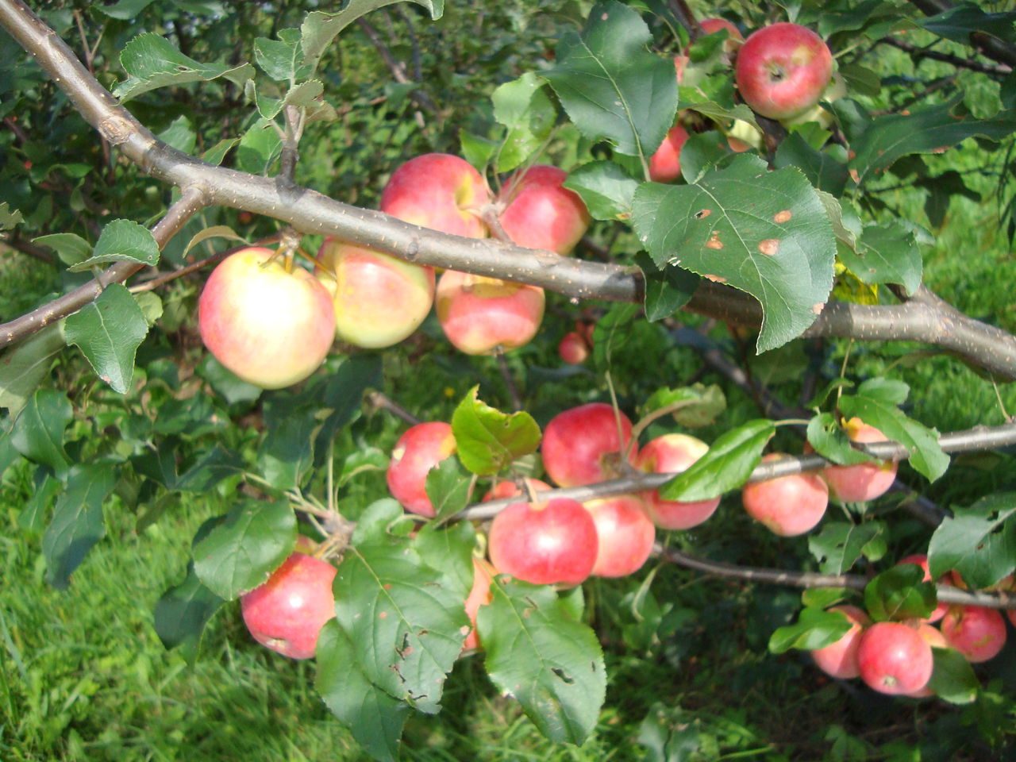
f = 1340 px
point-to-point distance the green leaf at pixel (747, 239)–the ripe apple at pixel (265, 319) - 8.8 inches
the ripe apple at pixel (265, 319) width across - 2.3 inches
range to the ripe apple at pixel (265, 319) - 24.0 inches
